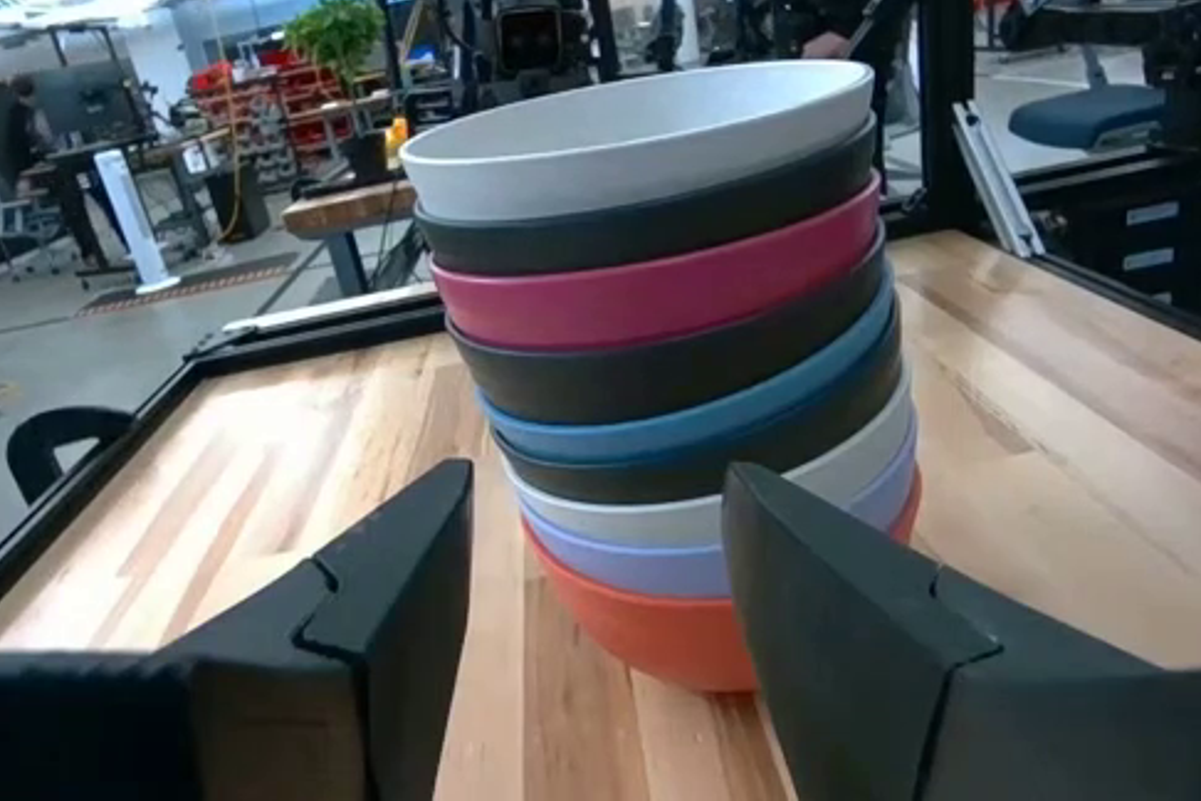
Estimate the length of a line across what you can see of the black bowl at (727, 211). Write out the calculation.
Actual size: about 12.5 cm
Edge pixels: (433, 251), (870, 167)
Apparent size = sqrt((870 - 433)^2 + (251 - 167)^2) = 445 px
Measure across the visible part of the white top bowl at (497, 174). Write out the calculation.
Actual size: about 12.7 cm
Edge pixels: (410, 179), (868, 100)
Apparent size = sqrt((868 - 410)^2 + (179 - 100)^2) = 465 px
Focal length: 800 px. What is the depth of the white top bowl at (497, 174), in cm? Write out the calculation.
Distance from the camera = focal length * actual size / apparent size = 800 * 12.7 / 465 = 21.8 cm
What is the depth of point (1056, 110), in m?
2.708
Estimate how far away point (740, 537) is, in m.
0.099
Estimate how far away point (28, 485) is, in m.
0.629
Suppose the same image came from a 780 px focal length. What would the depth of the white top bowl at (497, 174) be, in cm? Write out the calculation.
Distance from the camera = focal length * actual size / apparent size = 780 * 12.7 / 465 = 21.3 cm
